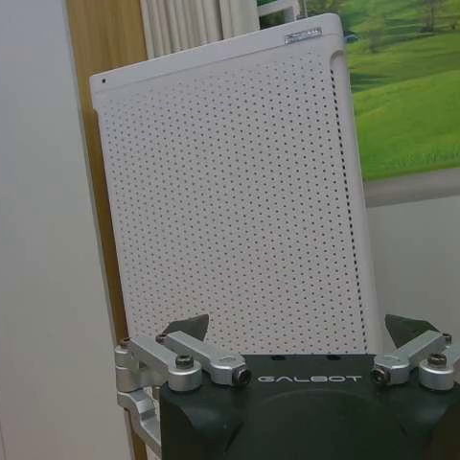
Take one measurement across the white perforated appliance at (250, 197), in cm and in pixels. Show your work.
Physical span ≈ 54.0 cm
Opposite edges: (112, 216), (360, 182)
Span in pixels = sqrt((360 - 112)^2 + (216 - 182)^2) = 250 px
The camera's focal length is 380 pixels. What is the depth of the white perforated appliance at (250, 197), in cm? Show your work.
Depth = focal length * physical span / span in pixels = 380 * 54.0 / 250 = 82.1 cm
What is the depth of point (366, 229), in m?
0.728
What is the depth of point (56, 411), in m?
0.951
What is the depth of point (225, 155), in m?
0.759
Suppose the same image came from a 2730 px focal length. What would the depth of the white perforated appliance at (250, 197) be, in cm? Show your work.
Depth = focal length * physical span / span in pixels = 2730 * 54.0 / 250 = 589.7 cm
